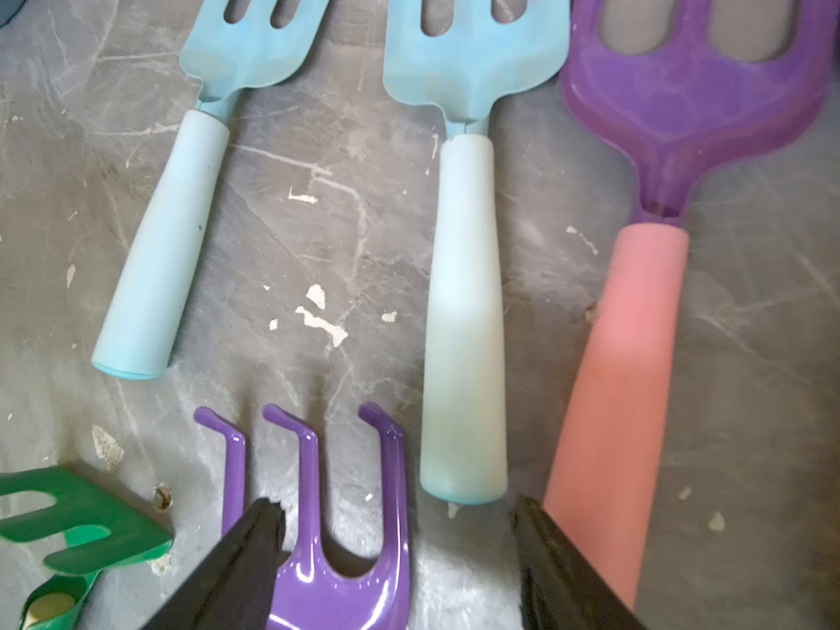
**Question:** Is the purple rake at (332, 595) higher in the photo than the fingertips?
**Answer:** no

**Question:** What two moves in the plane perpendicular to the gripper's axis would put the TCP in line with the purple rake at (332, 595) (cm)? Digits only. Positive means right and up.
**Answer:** (-1.9, -5.2)

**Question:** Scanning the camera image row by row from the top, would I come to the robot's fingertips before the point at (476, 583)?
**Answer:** yes

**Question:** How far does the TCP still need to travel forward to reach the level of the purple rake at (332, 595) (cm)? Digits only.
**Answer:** 1.1

